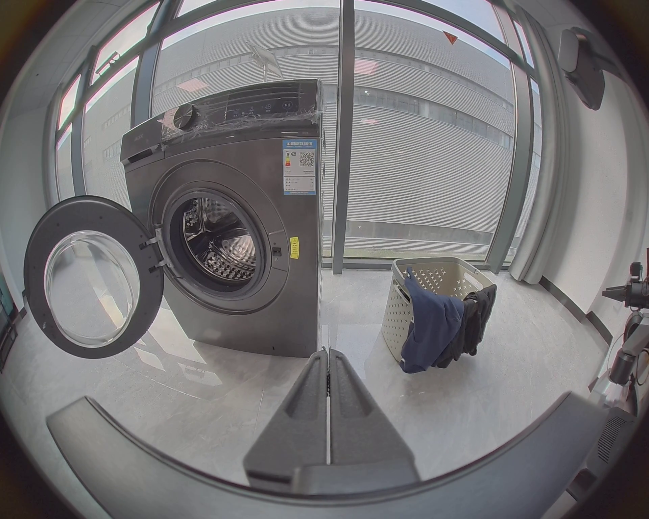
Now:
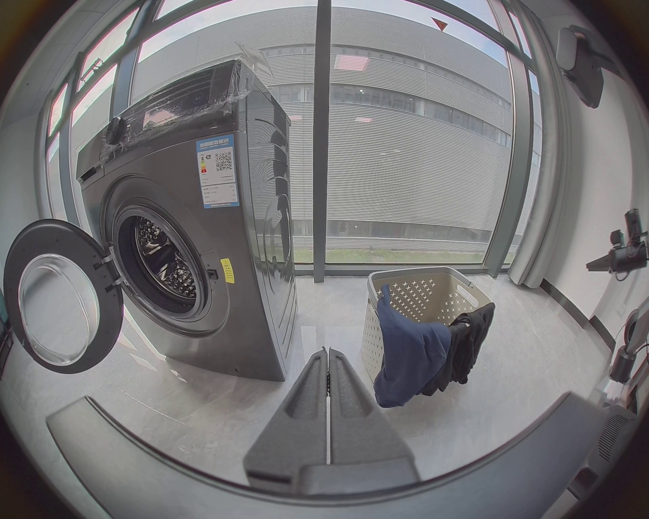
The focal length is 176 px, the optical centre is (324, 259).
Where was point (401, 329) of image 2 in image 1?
[426, 297]
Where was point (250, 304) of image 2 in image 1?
[308, 278]
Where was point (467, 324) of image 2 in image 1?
[475, 301]
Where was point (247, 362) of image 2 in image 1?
[287, 338]
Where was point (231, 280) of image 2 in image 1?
[296, 255]
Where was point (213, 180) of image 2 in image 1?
[296, 173]
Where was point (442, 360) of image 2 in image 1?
[458, 326]
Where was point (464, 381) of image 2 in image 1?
[474, 353]
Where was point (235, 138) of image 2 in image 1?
[318, 143]
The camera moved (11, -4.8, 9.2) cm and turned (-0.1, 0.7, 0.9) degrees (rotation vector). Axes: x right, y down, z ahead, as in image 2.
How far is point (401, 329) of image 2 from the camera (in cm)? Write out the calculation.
In image 1: (426, 297)
Lens distortion: too large to triangulate
Depth ≈ 33.0 cm
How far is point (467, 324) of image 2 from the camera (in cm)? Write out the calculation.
In image 1: (475, 301)
Lens distortion: too large to triangulate
Depth ≈ 38.1 cm
